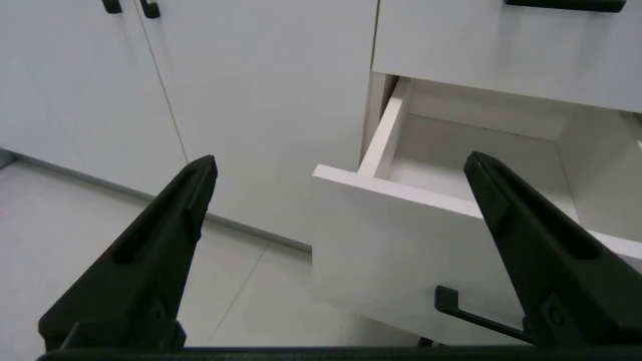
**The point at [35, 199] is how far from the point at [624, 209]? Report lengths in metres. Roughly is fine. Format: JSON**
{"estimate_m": 1.30}

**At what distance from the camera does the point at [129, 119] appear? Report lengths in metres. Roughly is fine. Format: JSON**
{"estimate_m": 0.67}

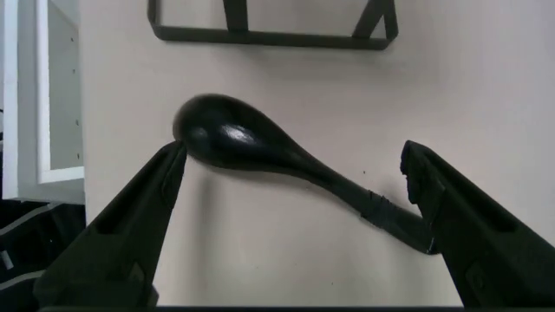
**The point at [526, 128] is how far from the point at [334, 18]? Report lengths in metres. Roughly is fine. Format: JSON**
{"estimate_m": 0.12}

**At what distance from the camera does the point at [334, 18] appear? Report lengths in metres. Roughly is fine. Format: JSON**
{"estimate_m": 0.16}

